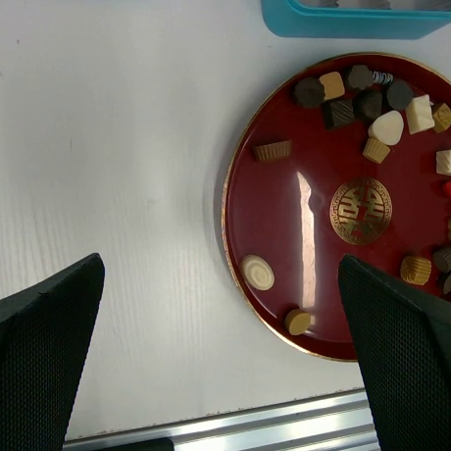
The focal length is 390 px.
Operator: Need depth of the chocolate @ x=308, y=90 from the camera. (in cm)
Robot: 34.9
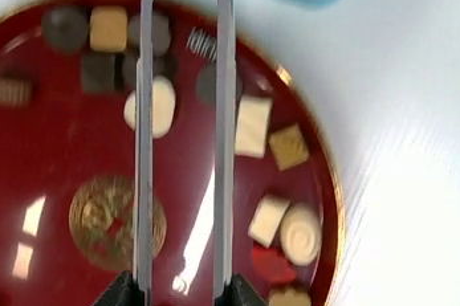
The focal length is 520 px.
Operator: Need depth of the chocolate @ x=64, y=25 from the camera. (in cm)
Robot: 31.6
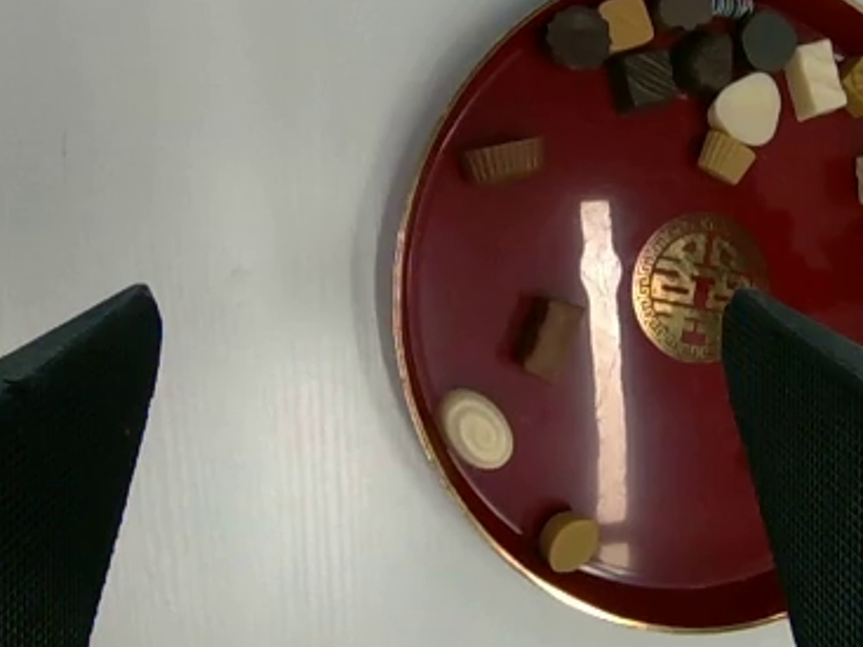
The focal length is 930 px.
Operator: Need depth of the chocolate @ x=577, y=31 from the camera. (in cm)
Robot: 39.9
